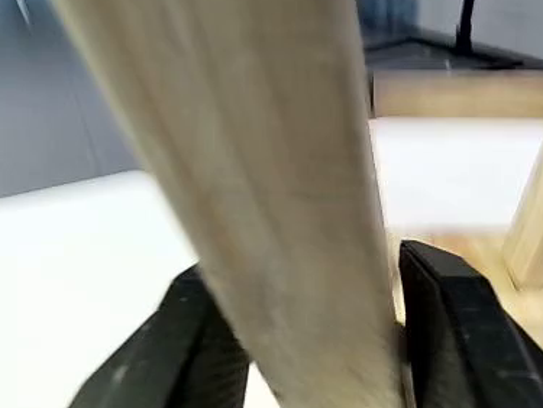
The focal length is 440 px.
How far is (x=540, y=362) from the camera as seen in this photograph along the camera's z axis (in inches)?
2.12

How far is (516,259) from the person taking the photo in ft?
0.839

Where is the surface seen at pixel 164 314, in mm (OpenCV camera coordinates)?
(-16, 17, 70)

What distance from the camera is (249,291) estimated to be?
0.064 meters

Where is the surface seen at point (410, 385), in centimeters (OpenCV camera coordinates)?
(2.6, 3.4, 7.7)

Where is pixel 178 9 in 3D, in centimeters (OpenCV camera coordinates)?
(-0.9, -2.0, 4.8)

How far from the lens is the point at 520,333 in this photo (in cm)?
5.7

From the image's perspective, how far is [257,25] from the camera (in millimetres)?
48

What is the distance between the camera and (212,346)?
67 mm

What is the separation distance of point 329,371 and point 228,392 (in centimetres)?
1.7

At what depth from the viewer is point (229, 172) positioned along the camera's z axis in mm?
57

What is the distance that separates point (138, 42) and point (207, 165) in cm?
1.5

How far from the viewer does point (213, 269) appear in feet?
0.209

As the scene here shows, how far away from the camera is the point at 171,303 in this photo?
0.235 ft
